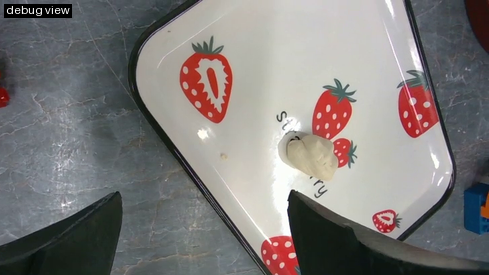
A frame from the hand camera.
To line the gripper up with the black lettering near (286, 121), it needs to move 8 centimeters right.
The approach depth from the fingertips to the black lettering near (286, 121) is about 13 centimeters.
